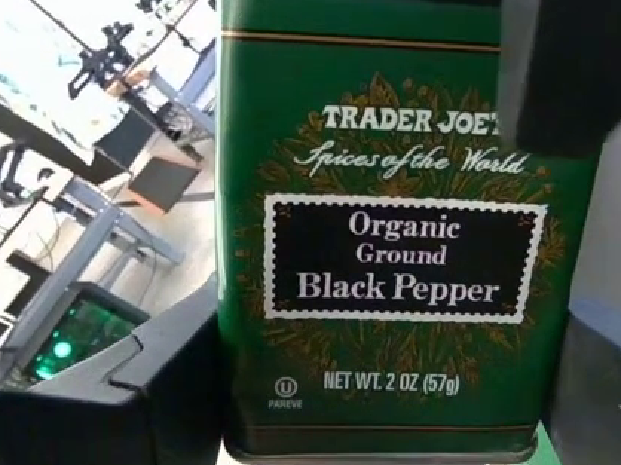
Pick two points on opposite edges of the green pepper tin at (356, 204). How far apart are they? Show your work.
Actual size ≈ 5.5 cm
Edges: (219, 205), (587, 203)
Apparent size = √((587 - 219)² + (205 - 203)²) = 368 px
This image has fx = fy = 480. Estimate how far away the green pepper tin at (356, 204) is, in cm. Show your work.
Distance from the camera = focal length × actual size / apparent size = 480 × 5.5 / 368 = 7.2 cm
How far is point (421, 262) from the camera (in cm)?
7.3
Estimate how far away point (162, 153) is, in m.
3.444
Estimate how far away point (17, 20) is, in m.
2.897
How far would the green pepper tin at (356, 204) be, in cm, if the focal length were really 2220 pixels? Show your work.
Distance from the camera = focal length × actual size / apparent size = 2220 × 5.5 / 368 = 33.2 cm
